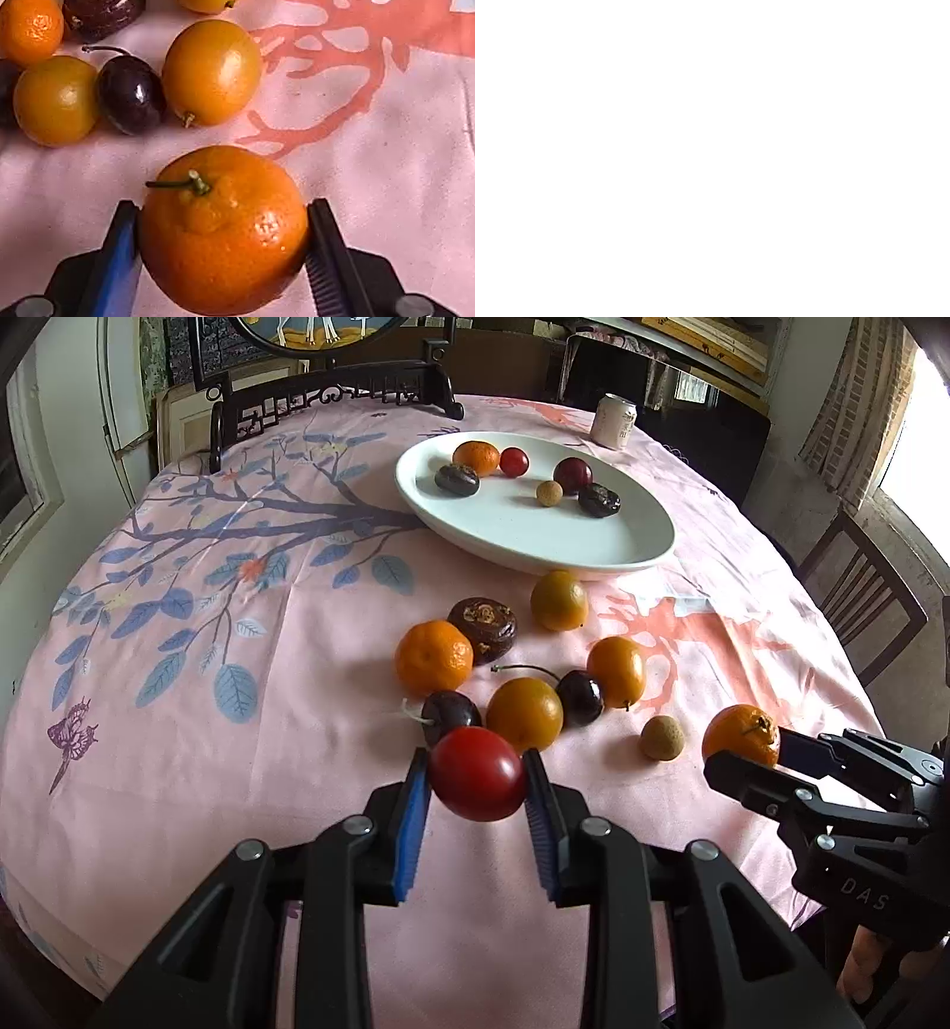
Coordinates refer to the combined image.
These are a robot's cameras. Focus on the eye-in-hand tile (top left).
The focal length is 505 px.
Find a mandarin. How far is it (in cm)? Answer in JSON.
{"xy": [222, 229], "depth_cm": 10.3}
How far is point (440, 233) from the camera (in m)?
0.153
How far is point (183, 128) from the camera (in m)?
0.198
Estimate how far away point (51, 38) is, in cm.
22.2
